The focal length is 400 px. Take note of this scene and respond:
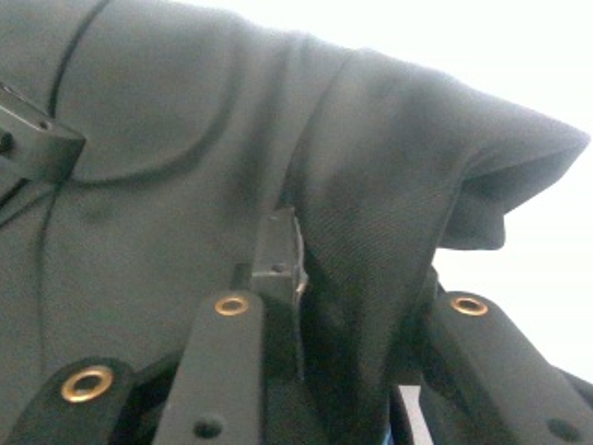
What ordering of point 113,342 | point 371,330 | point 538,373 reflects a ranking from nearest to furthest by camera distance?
point 538,373, point 371,330, point 113,342

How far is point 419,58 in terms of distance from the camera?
0.496 ft

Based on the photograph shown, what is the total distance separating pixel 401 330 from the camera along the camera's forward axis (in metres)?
0.080

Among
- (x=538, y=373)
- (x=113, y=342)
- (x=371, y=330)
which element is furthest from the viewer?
(x=113, y=342)

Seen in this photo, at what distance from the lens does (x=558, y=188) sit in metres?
0.125

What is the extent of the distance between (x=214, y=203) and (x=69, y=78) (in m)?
0.067

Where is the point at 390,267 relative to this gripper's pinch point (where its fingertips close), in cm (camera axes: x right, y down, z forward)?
(1.3, 0.3, -2.9)

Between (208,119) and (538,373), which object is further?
(208,119)

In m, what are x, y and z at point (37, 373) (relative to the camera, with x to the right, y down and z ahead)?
(-0.076, 0.045, 0.117)

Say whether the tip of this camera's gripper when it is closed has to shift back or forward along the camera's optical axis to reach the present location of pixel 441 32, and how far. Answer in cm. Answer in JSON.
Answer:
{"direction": "forward", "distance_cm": 4.1}

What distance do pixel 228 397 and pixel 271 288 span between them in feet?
0.086

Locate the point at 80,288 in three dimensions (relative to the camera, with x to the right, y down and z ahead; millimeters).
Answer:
(-67, 20, 123)

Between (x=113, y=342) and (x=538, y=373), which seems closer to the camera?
(x=538, y=373)

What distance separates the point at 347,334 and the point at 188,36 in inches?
4.20

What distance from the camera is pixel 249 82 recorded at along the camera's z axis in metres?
0.125

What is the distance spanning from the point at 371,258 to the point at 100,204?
3.61 inches

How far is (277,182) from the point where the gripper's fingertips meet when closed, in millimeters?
21

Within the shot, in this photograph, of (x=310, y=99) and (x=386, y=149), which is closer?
(x=386, y=149)

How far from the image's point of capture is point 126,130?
0.421ft

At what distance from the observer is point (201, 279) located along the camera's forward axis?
4.53 inches

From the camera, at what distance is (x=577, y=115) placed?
133 mm

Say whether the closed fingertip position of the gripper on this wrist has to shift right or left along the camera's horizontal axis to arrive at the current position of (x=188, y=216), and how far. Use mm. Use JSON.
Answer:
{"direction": "left", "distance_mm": 39}

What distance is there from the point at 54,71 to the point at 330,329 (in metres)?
0.122

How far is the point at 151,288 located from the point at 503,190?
0.320ft

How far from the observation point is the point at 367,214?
0.298 feet

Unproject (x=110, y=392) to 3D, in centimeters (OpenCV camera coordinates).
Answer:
(-2.6, 2.3, 5.5)

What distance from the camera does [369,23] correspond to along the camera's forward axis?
0.162 metres
